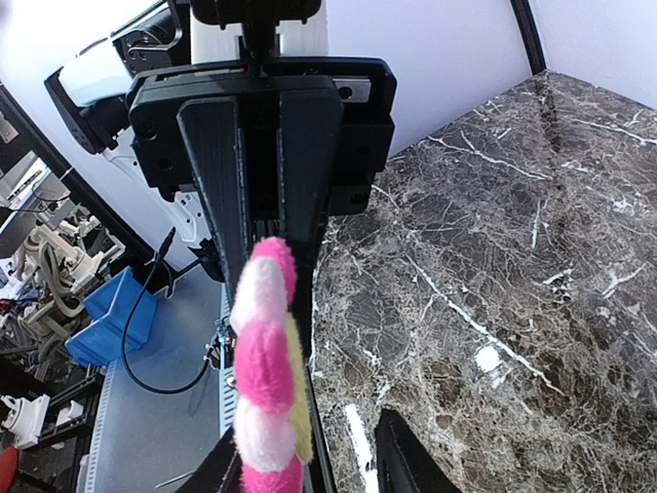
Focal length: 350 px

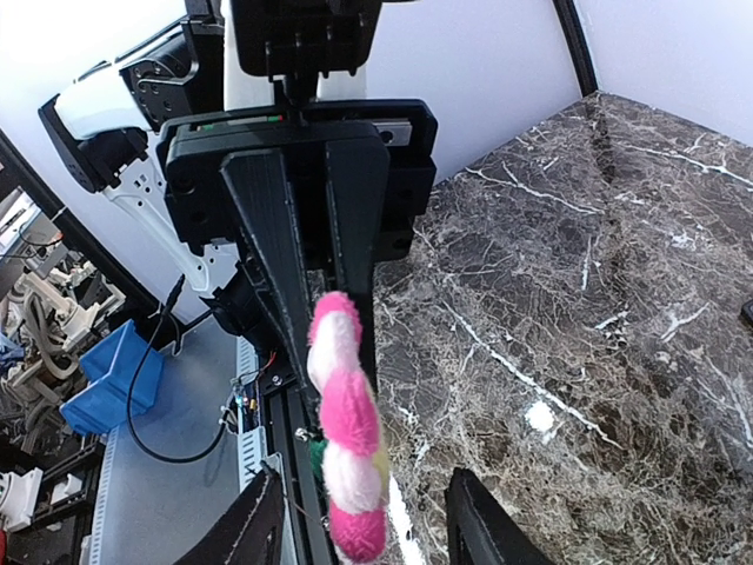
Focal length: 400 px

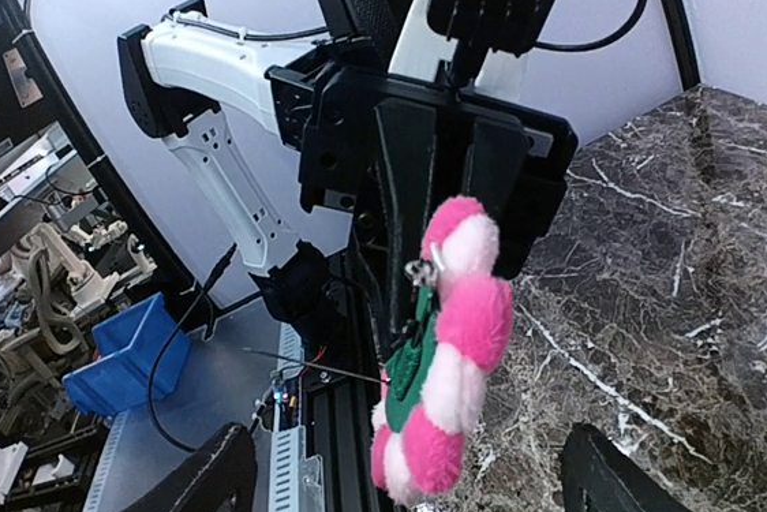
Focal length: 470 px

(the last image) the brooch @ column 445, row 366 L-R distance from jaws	Right by 6 mm.
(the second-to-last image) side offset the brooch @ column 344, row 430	Left by 4 mm.
